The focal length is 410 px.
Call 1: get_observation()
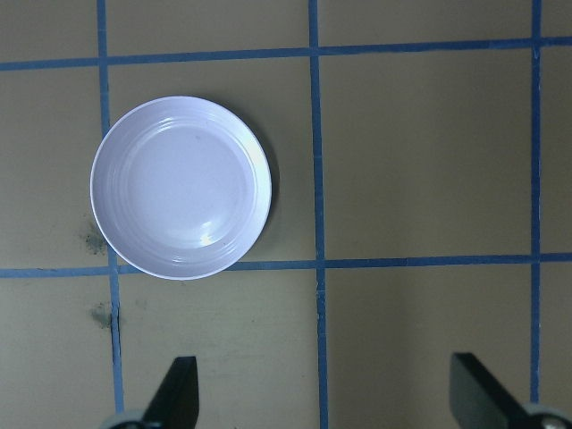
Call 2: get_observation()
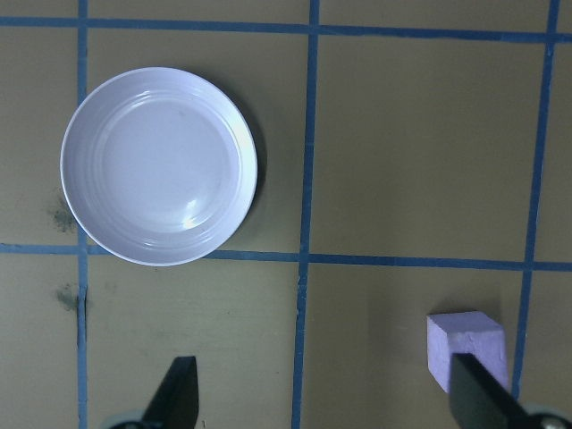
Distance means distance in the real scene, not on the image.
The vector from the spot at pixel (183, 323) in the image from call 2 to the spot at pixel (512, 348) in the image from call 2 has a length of 36.4 cm.
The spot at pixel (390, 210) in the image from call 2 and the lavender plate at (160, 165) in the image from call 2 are 25.0 cm apart.
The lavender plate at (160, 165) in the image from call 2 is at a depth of 44.1 cm.
